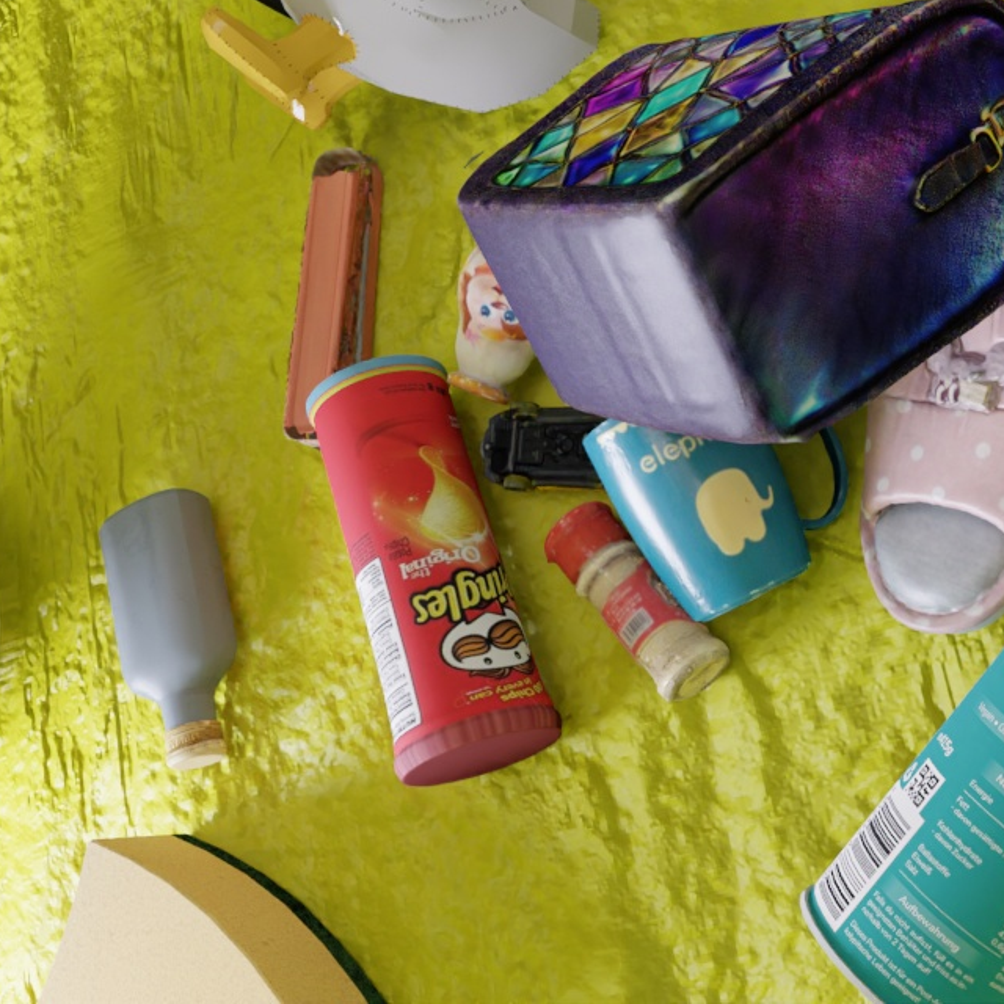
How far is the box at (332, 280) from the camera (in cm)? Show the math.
Edges: (351, 149), (315, 445)
Actual size ≈ 17.8 cm
Size in pixels = √((351 - 315)² + (445 - 149)²) = 298 px
Focal length ≈ 1440 px
Distance from the camera = focal length × actual size / size in pixels = 1440 × 17.8 / 298 = 86.0 cm
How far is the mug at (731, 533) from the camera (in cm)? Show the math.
Edges: (591, 464), (846, 464)
Actual size ≈ 12.2 cm
Size in pixels = 846 - 591 = 255 px
Distance from the camera = focal length × actual size / size in pixels = 1440 × 12.2 / 255 = 68.9 cm
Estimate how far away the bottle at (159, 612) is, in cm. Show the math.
Edges: (150, 496), (201, 768)
Actual size ≈ 16.6 cm
Size in pixels = √((201 - 150)² + (768 - 496)²) = 277 px
Distance from the camera = focal length × actual size / size in pixels = 1440 × 16.6 / 277 = 86.3 cm
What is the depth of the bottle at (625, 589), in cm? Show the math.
Edges: (562, 516), (707, 686)
Actual size ≈ 11.2 cm
Size in pixels = √((707 - 562)² + (686 - 516)²) = 223 px
Distance from the camera = focal length × actual size / size in pixels = 1440 × 11.2 / 223 = 72.3 cm
